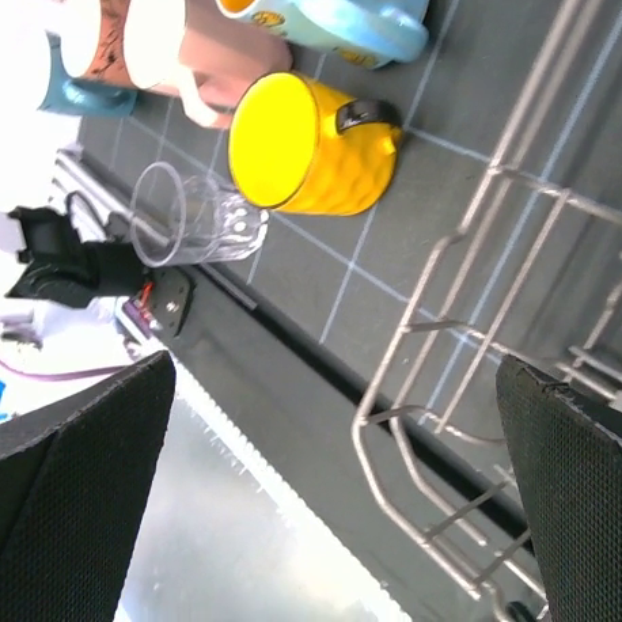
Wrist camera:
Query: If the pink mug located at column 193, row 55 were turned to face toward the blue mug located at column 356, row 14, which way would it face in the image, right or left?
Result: Right.
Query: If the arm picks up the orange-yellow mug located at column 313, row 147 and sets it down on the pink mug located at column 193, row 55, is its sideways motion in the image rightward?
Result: No.
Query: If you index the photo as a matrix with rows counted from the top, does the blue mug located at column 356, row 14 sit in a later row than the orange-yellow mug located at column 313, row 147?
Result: No.
